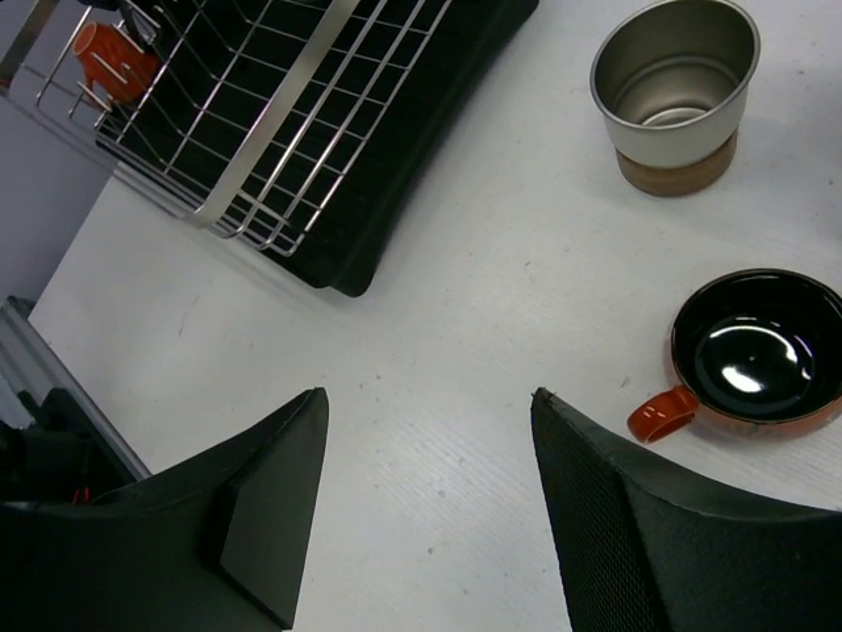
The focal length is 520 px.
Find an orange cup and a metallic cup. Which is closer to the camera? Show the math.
Orange cup: pixel (115, 65), depth: about 49.5 cm
Metallic cup: pixel (674, 69), depth: about 29.9 cm
Compare the depths: 29.9 < 49.5
Closer to the camera: metallic cup
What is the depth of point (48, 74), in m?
0.56
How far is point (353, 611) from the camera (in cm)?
33.9
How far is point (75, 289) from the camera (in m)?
0.59
